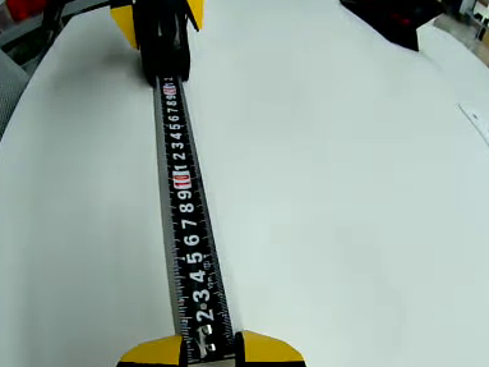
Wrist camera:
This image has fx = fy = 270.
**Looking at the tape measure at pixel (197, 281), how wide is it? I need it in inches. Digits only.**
1.0

